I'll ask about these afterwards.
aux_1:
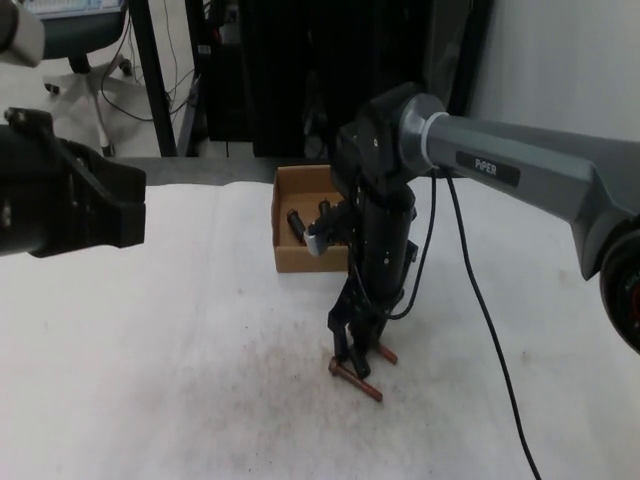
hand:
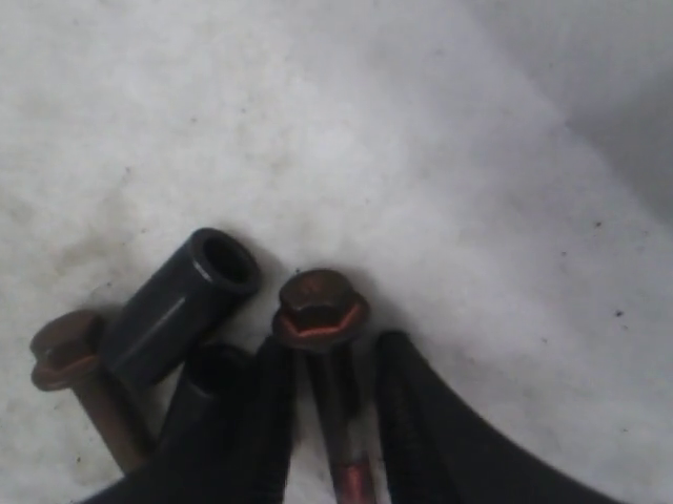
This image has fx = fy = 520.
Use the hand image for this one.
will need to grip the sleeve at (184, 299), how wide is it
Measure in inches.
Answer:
0.6 inches
